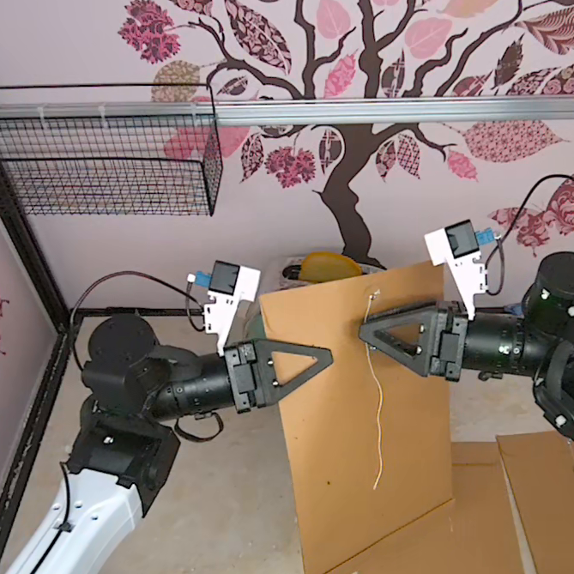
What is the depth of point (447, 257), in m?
0.583
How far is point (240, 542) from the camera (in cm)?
93.3
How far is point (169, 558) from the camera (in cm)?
91.6
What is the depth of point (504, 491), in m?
0.983
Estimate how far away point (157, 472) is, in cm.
56.5
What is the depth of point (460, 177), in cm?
106.5
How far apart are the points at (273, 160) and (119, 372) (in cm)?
62.8
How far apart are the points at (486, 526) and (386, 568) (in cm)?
16.6
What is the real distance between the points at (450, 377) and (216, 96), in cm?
60.8
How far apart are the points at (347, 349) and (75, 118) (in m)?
0.606
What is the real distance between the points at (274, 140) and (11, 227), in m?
0.474
